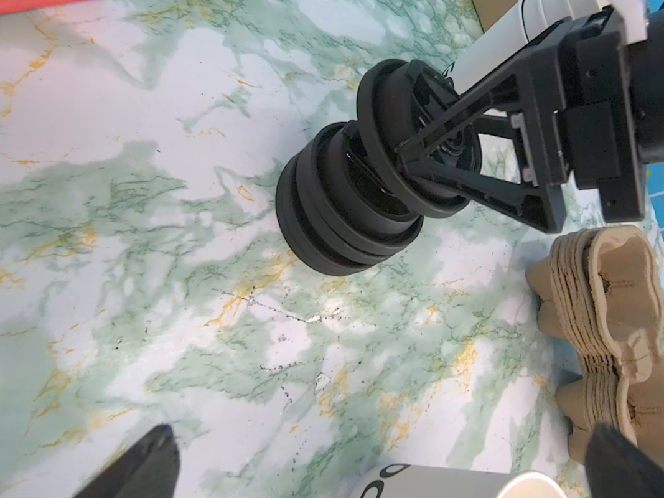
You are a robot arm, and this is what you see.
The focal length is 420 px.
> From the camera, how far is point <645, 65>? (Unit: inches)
5.3 in.
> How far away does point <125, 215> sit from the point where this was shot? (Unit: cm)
23.2 cm.
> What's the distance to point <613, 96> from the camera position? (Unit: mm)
126 mm.
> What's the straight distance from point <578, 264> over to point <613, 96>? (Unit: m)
0.246 m.
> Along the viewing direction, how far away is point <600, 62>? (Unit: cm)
12.4 cm.
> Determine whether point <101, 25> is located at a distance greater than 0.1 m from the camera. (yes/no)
Yes.
